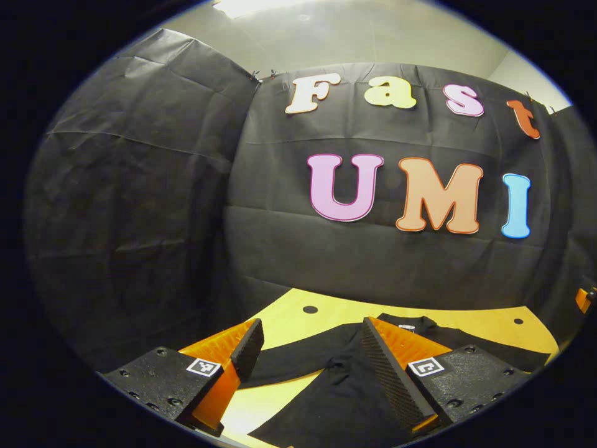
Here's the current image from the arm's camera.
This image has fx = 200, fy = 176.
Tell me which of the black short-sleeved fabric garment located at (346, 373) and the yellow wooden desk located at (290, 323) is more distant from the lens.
the yellow wooden desk
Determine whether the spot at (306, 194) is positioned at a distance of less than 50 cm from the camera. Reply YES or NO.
NO
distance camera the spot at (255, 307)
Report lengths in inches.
34.5 in
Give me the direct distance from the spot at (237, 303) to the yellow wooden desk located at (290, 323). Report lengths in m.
0.531 m
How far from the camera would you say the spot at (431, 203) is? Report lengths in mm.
574 mm
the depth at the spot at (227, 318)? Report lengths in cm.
86.8 cm
